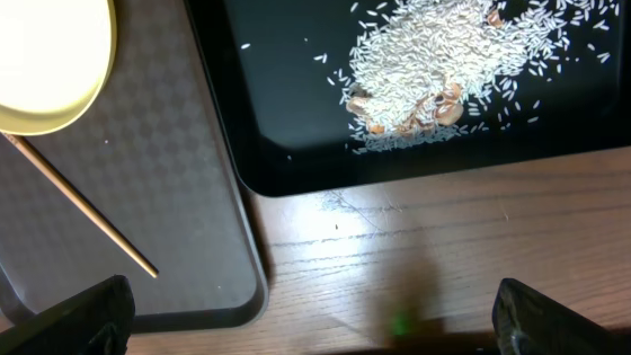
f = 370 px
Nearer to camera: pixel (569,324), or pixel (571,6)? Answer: pixel (569,324)
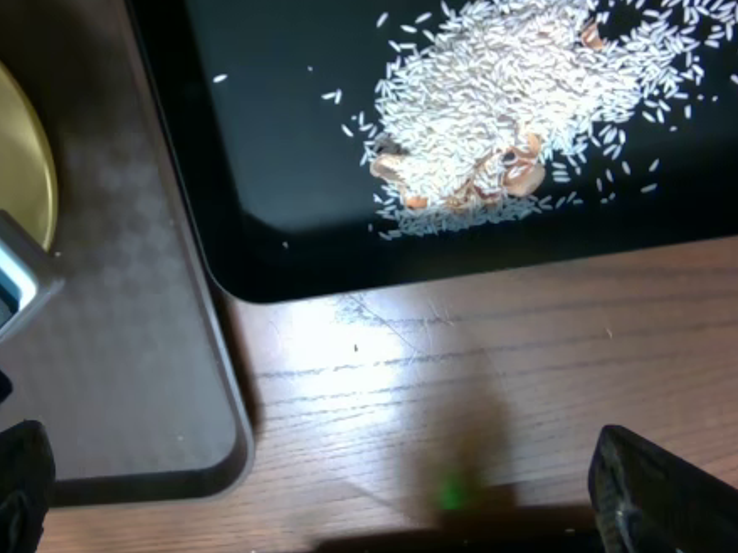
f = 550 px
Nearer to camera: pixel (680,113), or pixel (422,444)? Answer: pixel (680,113)
